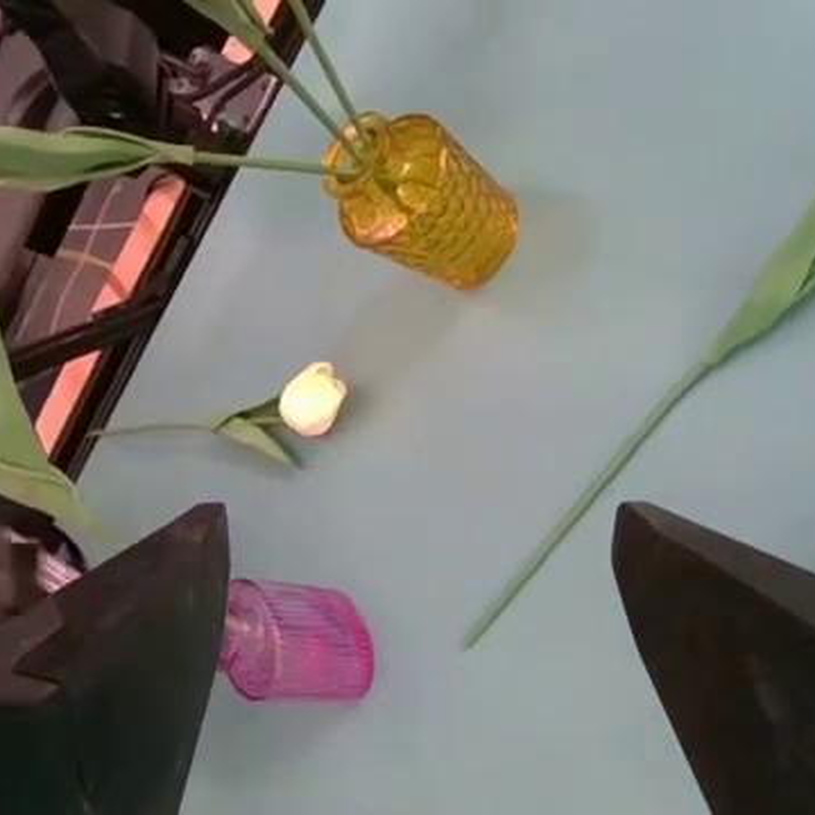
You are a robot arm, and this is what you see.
(1) Current distance from fingertips to the green stem at pixel (700, 370) (centimeters)?
Solution: 24.3 cm
(2) What is the distance between the camera and the leaf at pixel (775, 290) (centimeters)?
Solution: 29.5 cm
(3) Sideways distance, fingertips to the leaf at pixel (775, 290) (centimeters)?
Solution: Right: 15.2 cm
